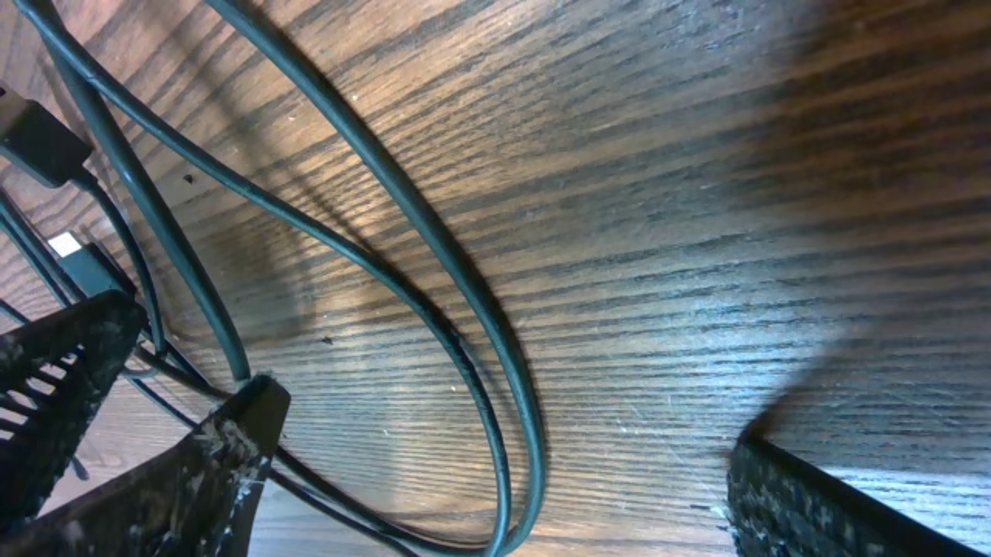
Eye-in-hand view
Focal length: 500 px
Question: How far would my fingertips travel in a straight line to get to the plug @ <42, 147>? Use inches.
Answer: My estimate: 5.6 inches.

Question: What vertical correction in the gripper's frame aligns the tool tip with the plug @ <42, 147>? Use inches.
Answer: Go 1.9 inches up.

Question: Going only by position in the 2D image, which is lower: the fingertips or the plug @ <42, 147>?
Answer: In the 2D image, the fingertips appear lower than the plug @ <42, 147>.

